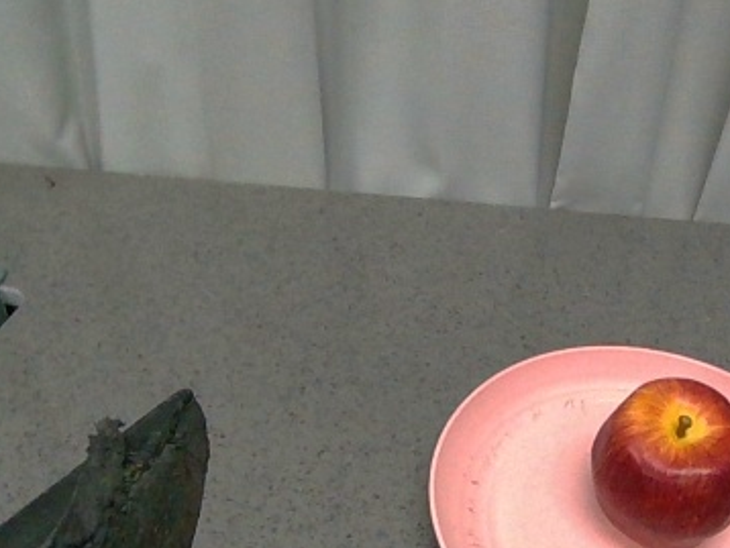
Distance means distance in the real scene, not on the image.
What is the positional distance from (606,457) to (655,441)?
0.025m

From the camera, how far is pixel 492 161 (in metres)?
0.705

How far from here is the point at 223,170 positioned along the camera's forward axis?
76.4 cm

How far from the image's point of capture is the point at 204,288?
62.1 centimetres

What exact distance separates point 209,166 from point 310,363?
0.291 metres

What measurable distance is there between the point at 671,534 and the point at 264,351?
29.0 cm

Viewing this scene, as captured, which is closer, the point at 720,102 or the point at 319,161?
the point at 720,102

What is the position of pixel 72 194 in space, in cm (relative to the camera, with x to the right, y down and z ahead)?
(-25.5, -7.0, 74.8)

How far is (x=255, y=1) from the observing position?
2.183 feet

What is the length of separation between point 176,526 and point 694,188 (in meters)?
0.677

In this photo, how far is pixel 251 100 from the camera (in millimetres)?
718

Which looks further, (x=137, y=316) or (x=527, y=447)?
(x=137, y=316)

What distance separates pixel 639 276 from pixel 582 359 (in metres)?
0.159

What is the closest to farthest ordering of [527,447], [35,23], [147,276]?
[527,447]
[147,276]
[35,23]

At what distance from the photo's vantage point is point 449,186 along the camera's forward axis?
2.395 feet

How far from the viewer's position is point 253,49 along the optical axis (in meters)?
0.690

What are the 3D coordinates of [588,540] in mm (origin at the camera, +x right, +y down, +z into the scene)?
(115, 137, 408)

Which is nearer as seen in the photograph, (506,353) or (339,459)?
(339,459)

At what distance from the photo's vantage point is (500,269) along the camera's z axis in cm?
63.0

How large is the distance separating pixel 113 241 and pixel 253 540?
33.4 centimetres

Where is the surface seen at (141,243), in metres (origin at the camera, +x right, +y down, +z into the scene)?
(-0.176, -0.025, 0.676)

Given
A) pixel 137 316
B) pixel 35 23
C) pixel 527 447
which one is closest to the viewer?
pixel 527 447

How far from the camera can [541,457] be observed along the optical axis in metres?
0.454
